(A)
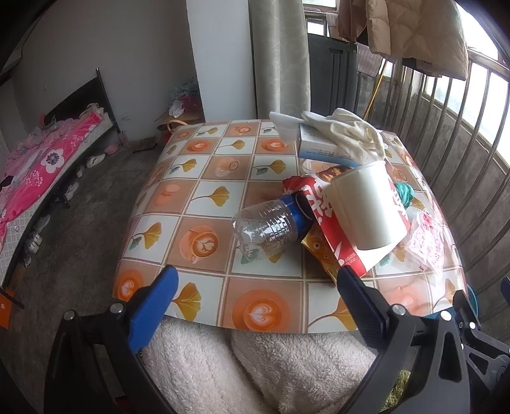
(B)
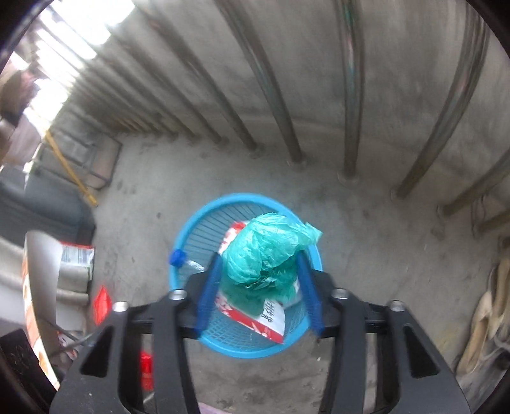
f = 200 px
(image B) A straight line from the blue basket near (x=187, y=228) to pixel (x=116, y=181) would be 88.5 centimeters long.
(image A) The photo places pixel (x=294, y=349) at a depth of 18.8 centimeters.
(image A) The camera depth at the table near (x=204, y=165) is 40.4 centimeters.
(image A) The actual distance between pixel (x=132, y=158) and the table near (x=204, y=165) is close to 146.2 centimeters.
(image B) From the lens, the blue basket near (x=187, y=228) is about 32.0 centimeters away.
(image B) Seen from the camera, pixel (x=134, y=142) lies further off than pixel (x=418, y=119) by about 62.6 centimeters.
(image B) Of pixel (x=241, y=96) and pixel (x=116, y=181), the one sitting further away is pixel (x=116, y=181).
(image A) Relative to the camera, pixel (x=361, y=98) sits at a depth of 121.1 centimeters.
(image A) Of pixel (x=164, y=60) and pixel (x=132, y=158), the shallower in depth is pixel (x=164, y=60).
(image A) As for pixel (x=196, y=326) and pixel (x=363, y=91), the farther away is pixel (x=363, y=91).
